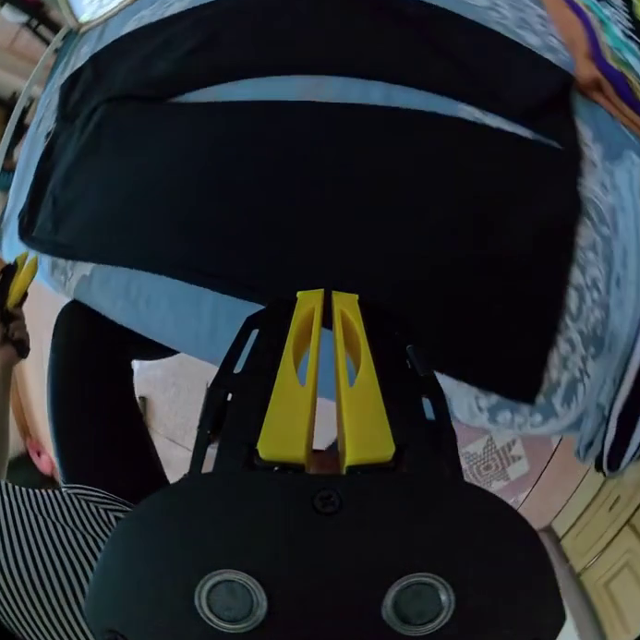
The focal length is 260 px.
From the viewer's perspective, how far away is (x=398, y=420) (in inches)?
2.69

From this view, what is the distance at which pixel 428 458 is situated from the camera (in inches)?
2.33

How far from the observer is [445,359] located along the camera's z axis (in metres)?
0.261

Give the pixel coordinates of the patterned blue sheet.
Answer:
[601,258]

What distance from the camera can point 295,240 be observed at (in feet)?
0.893

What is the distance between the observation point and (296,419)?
0.069m

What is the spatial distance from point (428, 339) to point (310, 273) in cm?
14.5

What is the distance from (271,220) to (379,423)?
257 mm

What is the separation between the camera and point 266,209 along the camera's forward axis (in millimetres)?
271

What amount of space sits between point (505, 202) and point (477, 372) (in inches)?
7.81

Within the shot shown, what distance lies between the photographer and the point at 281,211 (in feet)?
0.886

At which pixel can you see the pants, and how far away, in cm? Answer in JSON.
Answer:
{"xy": [296, 201], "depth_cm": 26.7}

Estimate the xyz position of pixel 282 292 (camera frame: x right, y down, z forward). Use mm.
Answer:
(-41, -30, 279)

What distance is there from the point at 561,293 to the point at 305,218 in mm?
326

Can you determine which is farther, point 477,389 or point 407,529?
point 477,389

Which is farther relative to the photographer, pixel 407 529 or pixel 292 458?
pixel 292 458

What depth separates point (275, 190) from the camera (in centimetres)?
26.8

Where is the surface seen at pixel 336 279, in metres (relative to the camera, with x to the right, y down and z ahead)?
(0.017, -0.043, 0.271)
